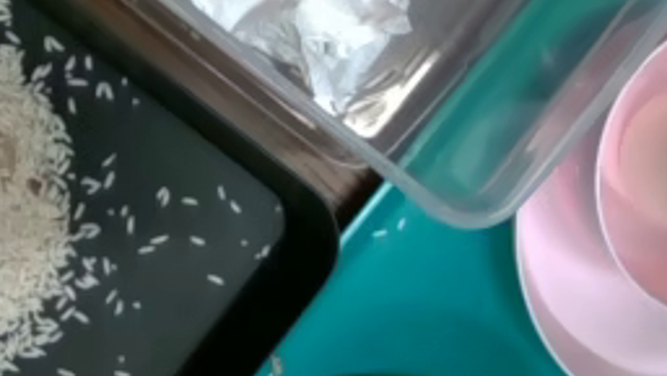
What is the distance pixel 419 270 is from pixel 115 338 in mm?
129

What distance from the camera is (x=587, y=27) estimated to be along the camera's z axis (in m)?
0.288

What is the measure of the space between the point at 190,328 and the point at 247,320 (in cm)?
2.3

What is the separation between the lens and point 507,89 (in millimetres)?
314

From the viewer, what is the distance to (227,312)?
34.3 centimetres

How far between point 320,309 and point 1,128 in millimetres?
147

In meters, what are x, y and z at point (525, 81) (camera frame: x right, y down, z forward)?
(0.068, -0.038, 0.305)

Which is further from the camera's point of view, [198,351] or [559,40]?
[198,351]

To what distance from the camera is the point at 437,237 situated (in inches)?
14.36

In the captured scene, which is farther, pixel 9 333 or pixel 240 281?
pixel 240 281

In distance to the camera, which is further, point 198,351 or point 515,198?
point 198,351

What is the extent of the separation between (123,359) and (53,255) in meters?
0.051

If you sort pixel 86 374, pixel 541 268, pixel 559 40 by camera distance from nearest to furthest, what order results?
pixel 559 40 → pixel 86 374 → pixel 541 268

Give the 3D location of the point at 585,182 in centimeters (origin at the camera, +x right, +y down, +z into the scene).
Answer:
(10.7, -0.3, 37.2)

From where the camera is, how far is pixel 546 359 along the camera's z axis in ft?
1.280

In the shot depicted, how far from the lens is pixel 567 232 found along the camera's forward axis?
1.230ft

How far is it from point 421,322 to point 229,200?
100 millimetres

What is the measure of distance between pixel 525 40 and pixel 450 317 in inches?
4.83

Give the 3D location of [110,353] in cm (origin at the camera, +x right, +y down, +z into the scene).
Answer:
(-8.9, 6.6, 33.3)

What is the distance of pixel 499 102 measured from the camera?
0.314 m

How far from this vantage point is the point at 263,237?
343mm

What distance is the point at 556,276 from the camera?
1.233 feet

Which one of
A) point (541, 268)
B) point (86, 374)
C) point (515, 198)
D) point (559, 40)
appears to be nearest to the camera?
point (515, 198)
